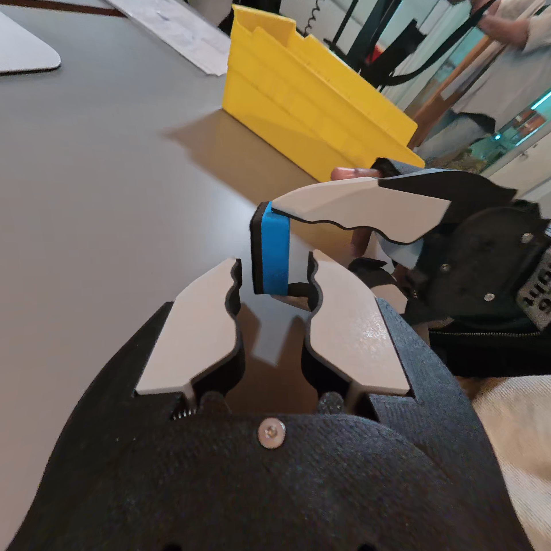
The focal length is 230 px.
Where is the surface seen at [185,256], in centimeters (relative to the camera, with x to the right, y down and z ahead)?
(-7.1, -1.5, 18.2)

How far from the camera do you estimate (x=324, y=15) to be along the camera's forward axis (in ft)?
14.323

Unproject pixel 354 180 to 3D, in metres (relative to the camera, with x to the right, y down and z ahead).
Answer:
(0.042, -0.050, 0.122)

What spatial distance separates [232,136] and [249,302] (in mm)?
244

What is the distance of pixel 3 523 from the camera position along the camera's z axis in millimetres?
87

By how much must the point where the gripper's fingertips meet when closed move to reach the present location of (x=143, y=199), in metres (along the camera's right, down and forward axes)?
(-0.108, -0.054, 0.048)

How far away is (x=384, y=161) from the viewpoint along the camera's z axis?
0.148 meters

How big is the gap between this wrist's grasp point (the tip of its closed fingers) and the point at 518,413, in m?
0.298

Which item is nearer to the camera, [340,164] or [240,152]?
[240,152]

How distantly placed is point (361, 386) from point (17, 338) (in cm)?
16.1

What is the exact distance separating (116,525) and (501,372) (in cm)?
41.8

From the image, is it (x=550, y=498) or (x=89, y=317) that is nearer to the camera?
(x=89, y=317)

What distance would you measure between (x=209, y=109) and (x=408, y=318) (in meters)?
0.355

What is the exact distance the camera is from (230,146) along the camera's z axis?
29.5 centimetres

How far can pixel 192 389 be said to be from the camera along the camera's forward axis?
0.063 metres

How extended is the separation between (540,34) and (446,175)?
6.531ft

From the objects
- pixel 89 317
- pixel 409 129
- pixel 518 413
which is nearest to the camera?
pixel 89 317

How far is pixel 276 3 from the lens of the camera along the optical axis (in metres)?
2.693

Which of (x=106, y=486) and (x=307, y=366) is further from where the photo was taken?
(x=307, y=366)

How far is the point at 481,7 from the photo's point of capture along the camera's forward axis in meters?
1.066

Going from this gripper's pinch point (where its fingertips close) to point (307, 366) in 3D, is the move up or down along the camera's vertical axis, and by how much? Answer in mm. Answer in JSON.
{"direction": "down", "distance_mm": 40}

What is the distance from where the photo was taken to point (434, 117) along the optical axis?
2102 millimetres

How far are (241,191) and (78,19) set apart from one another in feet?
1.011

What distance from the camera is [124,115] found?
0.770 feet

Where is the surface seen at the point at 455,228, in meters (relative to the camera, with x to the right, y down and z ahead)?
(0.100, -0.026, 0.128)

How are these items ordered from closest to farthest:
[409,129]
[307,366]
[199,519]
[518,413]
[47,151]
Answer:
[199,519] < [307,366] < [47,151] < [518,413] < [409,129]

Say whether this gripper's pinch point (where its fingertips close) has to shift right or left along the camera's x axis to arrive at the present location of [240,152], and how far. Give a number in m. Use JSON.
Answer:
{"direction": "left", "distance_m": 0.044}
